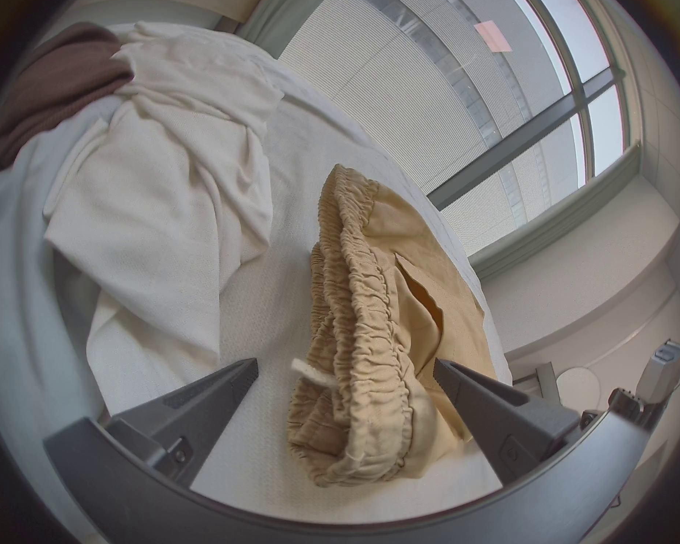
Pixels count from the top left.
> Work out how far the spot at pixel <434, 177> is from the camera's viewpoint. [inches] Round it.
Maybe 47 inches.
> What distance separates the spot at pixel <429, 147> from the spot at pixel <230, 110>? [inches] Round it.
Around 53 inches, point to point.
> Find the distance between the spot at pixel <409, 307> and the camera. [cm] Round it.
Roughly 11 centimeters from the viewpoint.
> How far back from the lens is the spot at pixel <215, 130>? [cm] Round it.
I'd say 8 centimeters.
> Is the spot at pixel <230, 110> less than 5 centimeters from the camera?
No.
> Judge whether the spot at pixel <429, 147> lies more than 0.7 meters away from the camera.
Yes.
